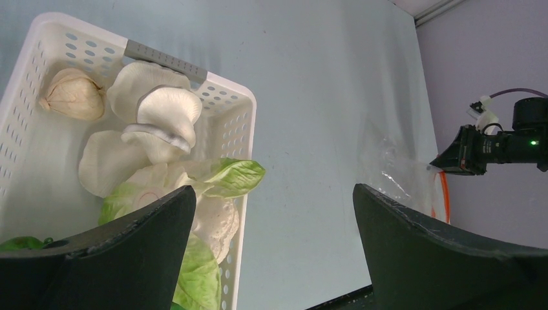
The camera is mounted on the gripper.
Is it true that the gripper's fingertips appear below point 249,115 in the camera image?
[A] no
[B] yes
[B]

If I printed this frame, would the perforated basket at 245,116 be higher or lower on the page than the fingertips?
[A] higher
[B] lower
[A]

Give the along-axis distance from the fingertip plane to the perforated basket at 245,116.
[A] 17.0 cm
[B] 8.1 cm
[A]

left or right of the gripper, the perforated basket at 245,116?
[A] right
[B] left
[B]

